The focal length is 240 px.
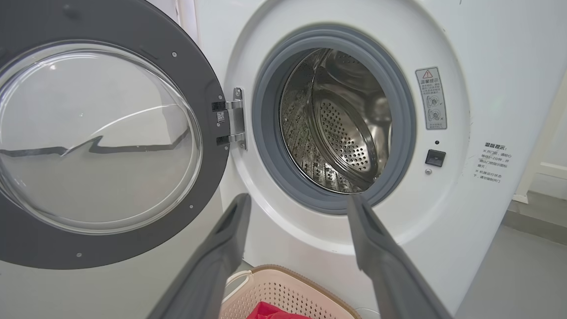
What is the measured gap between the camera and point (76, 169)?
0.380m

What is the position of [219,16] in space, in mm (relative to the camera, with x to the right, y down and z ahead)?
(-128, -286, 508)

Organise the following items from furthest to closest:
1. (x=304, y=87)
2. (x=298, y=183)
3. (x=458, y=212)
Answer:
(x=304, y=87), (x=298, y=183), (x=458, y=212)

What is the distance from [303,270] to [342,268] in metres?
0.118

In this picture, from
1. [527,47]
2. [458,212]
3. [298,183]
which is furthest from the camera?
[298,183]

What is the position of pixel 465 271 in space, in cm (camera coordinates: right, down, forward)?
(26.6, 16.3, 32.7)

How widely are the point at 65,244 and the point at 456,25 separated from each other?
64.1 centimetres

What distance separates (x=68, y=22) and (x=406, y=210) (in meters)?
0.564

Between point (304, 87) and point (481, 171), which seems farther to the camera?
point (304, 87)

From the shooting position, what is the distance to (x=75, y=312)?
0.593m

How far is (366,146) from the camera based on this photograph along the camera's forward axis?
77.5 centimetres

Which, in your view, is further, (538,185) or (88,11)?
(538,185)

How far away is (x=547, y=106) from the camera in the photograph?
238 mm

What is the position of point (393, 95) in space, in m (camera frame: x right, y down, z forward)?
(0.156, -0.092, 0.349)

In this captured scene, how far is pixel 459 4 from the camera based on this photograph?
0.267m

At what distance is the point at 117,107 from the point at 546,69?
55.5cm

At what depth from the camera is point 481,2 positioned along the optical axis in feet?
0.832

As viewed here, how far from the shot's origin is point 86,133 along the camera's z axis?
0.376 metres

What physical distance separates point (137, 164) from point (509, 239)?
122.9 cm

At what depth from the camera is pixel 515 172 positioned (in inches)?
10.54

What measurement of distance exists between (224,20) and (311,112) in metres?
0.436

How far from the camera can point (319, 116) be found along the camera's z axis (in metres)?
0.862
